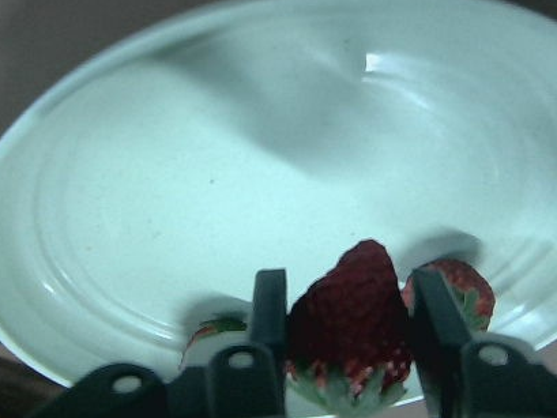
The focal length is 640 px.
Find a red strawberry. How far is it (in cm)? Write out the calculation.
Location: (347, 354)
Edges: (339, 260), (355, 417)
Apparent size = √((355 - 339)² + (417 - 260)²) = 158 px
Actual size ≈ 3.4 cm
Distance = focal length · actual size / apparent size = 640 · 3.4 / 158 = 13.8 cm
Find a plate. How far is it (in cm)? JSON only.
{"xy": [275, 127], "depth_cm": 16.5}
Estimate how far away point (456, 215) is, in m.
0.203
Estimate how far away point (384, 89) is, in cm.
15.9
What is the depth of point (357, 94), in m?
0.160
